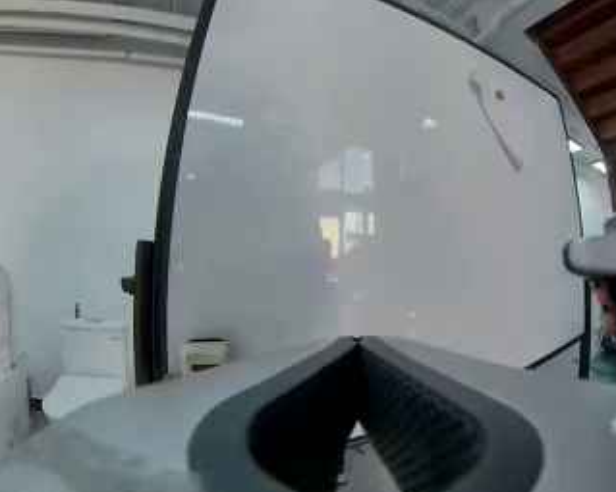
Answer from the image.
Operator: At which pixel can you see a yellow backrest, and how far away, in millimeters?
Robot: I can't spot any yellow backrest.
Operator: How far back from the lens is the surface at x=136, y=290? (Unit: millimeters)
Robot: It's 349 mm away.
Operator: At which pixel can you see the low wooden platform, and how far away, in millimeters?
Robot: I can't spot any low wooden platform.
